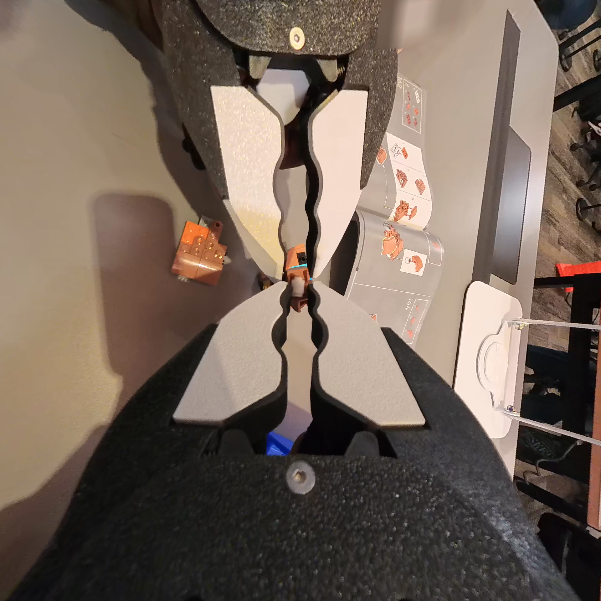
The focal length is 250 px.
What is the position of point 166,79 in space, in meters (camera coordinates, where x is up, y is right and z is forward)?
(0.164, -0.100, 0.187)

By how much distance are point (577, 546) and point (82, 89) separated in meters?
2.220

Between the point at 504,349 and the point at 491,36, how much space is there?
490 millimetres

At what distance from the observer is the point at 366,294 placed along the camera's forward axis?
0.243 metres

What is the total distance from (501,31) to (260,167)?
0.592 metres

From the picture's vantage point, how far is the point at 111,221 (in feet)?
0.563

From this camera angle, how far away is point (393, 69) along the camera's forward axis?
0.110 metres

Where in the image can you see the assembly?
(295, 260)

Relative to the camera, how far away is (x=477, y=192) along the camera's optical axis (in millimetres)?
378

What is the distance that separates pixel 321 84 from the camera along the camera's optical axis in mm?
113

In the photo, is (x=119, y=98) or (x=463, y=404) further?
(x=119, y=98)

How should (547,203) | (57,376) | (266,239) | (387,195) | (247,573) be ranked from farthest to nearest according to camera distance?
(547,203) → (387,195) → (57,376) → (266,239) → (247,573)

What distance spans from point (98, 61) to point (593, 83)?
8.830 ft

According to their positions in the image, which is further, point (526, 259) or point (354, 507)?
point (526, 259)

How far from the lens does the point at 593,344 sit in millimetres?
1219

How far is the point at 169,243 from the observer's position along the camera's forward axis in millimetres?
188

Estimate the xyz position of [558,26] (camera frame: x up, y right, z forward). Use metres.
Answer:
(1.698, 1.595, 1.560)

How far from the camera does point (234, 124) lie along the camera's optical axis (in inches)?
4.04
